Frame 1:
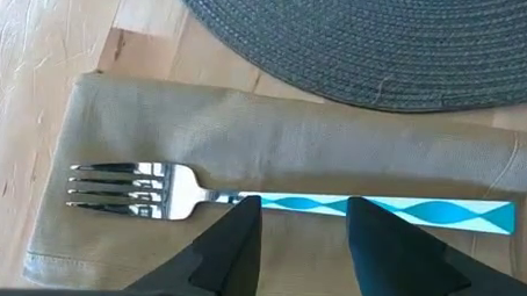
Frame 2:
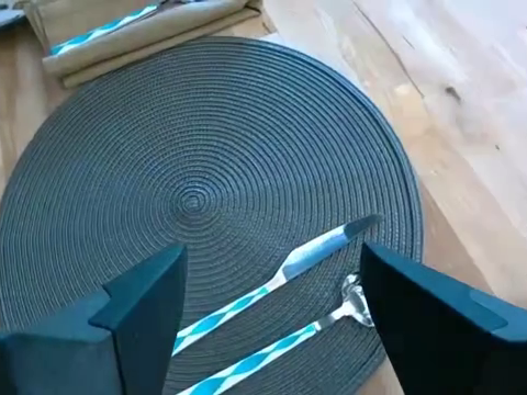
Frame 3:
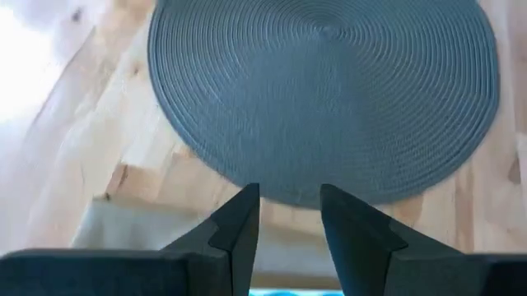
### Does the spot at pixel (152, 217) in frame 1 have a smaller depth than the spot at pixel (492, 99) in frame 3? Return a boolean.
True

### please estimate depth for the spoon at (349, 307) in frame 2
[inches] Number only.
10.4

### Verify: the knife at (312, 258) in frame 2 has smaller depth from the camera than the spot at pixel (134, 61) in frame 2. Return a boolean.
True

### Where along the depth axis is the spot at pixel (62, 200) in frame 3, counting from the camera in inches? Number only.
8.7

